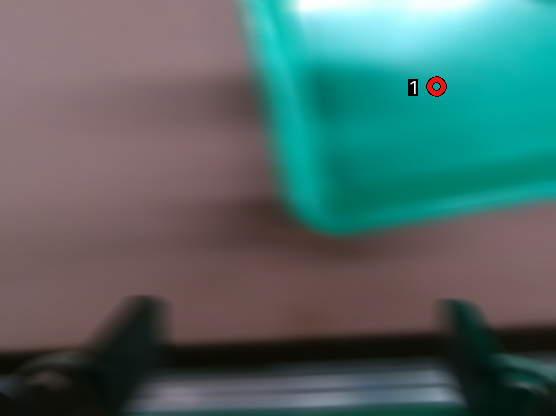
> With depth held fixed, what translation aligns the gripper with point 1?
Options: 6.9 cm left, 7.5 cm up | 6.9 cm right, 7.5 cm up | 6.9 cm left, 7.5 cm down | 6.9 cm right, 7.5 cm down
6.9 cm right, 7.5 cm up
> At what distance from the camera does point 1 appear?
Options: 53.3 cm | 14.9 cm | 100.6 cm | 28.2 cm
28.2 cm
